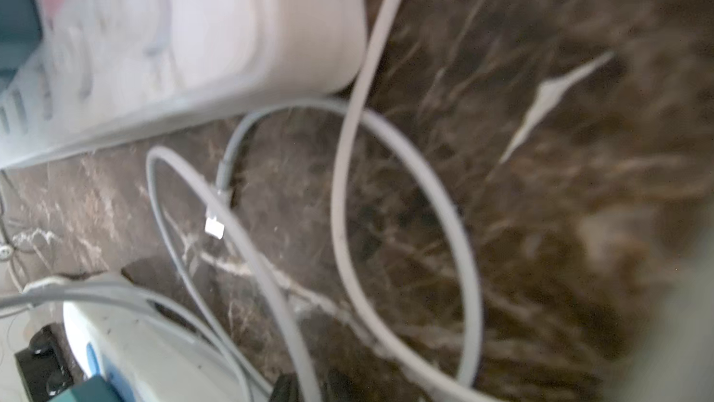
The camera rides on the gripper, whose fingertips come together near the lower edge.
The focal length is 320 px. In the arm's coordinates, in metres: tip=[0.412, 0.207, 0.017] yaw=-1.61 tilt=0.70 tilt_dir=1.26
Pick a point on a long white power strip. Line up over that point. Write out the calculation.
Long white power strip: pixel (203, 19)
Going straight down, the gripper lands at: (323, 377)
Offset right in the picture ≈ -0.001 m
Offset up in the picture ≈ 0.088 m
Picture right, in the arm's axes = (cos(yaw), sin(yaw)) = (cos(-1.61), sin(-1.61)) = (-0.039, -0.999)
Picture up, in the arm's axes = (-sin(yaw), cos(yaw)) = (0.999, -0.039)
Move = offset right · picture right + offset up · picture up = -0.001 · (-0.039, -0.999) + 0.088 · (0.999, -0.039) = (0.088, -0.002) m
Goal = tip + move = (0.412, 0.207) + (0.088, -0.002) = (0.500, 0.205) m
Distance to move = √(0.088² + (-0.002)²) = 0.088 m
Already lined up (within 0.02 m)? 0.088 ≥ 0.02, so no
